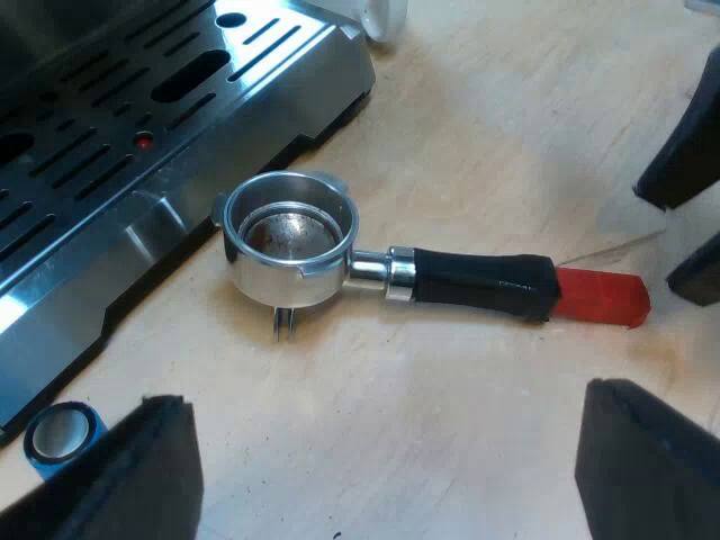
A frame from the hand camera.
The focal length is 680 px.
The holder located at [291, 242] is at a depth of three hundred eighteen millimetres.
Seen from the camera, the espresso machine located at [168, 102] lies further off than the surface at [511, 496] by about eighty-seven millimetres.
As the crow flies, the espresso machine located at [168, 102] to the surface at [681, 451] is three hundred forty-four millimetres.
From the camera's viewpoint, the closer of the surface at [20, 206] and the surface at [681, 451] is the surface at [681, 451].
